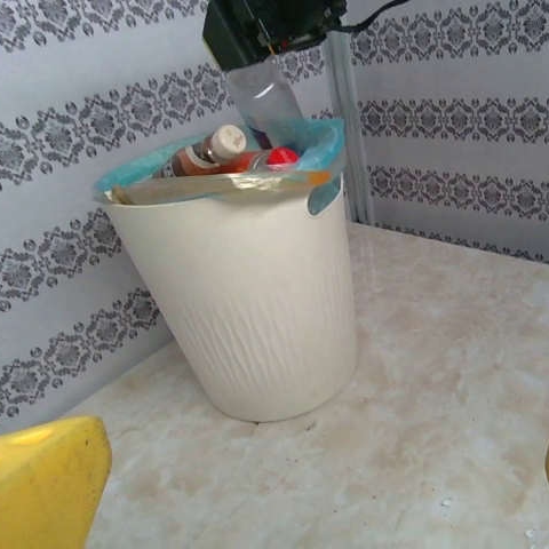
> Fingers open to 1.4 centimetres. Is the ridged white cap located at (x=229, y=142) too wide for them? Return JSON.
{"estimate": true}
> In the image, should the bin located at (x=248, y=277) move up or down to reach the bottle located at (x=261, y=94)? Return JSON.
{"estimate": "up"}
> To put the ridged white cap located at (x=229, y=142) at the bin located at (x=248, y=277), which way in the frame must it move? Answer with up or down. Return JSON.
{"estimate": "down"}
